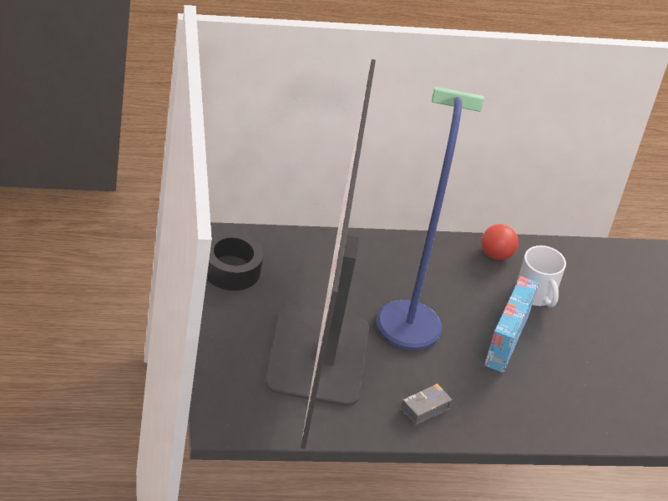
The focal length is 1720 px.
What distance is pixel <488, 248> from the camera at? Give it in meters.
3.35
Please report the distance between the lens and pixel <477, 283>. Give it in meters.
3.33
How far does the camera sit from the mug at <544, 273>? Give it in meters.
3.25
Could you tell me how far apart pixel <477, 283> and pixel <446, 177> really are? Give it in meters.
0.39
